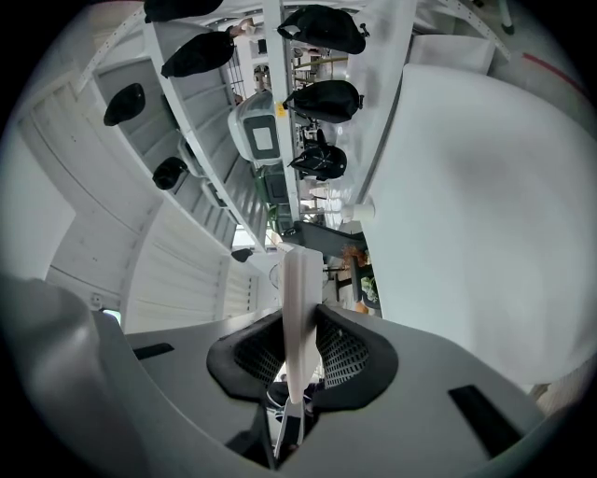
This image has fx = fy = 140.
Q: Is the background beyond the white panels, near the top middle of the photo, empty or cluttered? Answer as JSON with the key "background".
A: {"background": "cluttered"}
Q: How far away does the point at (262, 188) sit from the point where this was shot, in m? Answer in JSON.
A: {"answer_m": 0.9}
Q: Say the depth of the spot at (300, 290). [m] Answer in JSON.
A: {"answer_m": 0.1}
Q: Between the point at (215, 254) and the point at (172, 245), which is further from where the shot was taken? Answer in JSON.
A: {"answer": "point at (215, 254)"}
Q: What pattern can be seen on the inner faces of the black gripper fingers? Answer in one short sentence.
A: They have a grid-like mesh of small openings.
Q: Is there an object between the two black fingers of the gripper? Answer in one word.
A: Yes
